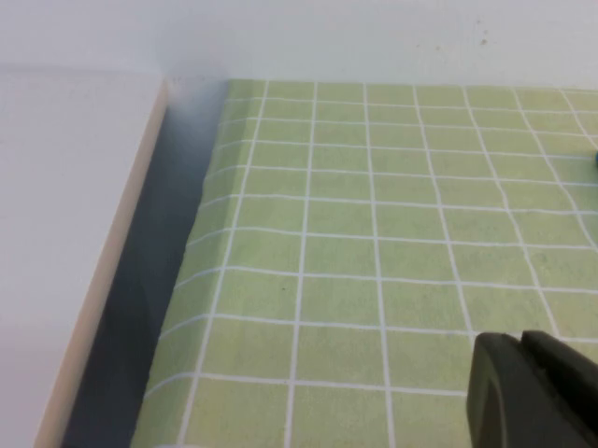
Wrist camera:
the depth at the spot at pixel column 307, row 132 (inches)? 19
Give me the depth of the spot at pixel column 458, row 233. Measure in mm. 404
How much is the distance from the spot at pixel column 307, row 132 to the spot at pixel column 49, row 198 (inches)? 8
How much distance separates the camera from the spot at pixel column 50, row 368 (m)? 0.31
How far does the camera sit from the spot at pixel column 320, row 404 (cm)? 29
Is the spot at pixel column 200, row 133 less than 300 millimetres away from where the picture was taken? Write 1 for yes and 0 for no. 0
